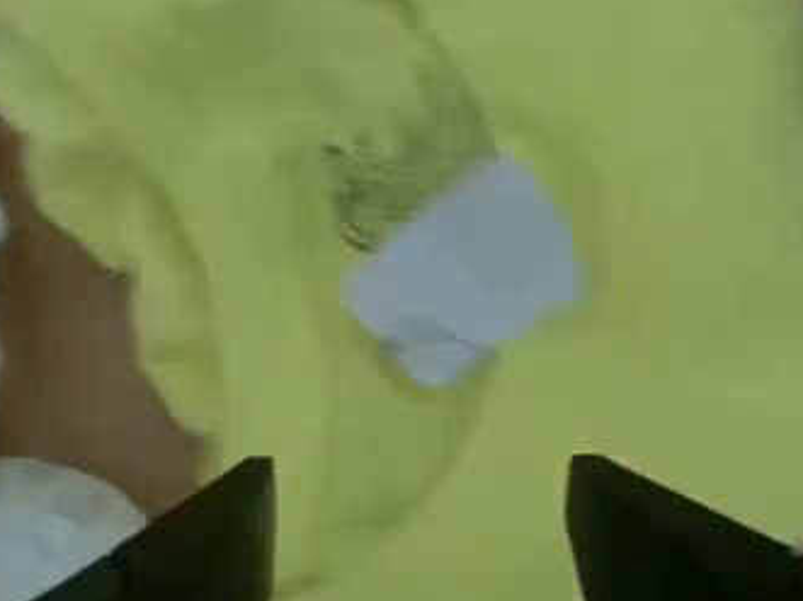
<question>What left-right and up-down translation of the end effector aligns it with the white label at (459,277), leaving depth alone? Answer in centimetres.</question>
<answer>right by 1.4 centimetres; up by 1.2 centimetres</answer>
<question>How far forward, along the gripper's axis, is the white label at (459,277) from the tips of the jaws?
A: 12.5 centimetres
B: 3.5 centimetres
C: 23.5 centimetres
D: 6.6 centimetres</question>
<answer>D</answer>
